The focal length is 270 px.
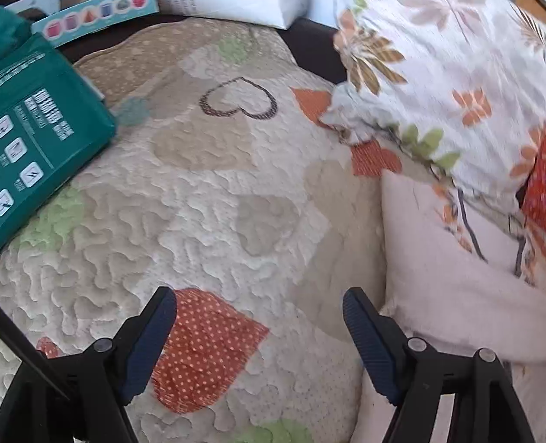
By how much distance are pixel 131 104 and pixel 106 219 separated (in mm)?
178

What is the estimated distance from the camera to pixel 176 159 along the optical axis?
252mm

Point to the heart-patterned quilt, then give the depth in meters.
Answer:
(221, 198), 0.242 meters

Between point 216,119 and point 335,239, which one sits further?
point 216,119

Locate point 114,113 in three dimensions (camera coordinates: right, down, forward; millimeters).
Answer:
(-195, -134, 266)

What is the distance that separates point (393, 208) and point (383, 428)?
229 millimetres

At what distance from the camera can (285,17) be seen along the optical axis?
0.40 metres

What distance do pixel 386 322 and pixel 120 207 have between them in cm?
21.8

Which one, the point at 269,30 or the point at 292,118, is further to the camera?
the point at 269,30

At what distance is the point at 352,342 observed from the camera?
0.20m

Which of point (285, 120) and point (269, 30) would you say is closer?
point (285, 120)

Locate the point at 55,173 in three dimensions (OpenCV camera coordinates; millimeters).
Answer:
(-199, -44, 180)

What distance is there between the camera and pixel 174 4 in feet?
1.05

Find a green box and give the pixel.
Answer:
(0,164)

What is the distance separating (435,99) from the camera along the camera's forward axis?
0.31 meters

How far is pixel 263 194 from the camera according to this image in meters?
0.26

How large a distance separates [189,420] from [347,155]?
1.066 feet

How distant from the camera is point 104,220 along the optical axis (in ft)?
0.64

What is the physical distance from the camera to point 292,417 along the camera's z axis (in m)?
0.15

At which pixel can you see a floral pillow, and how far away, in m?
[437, 73], 0.298 m
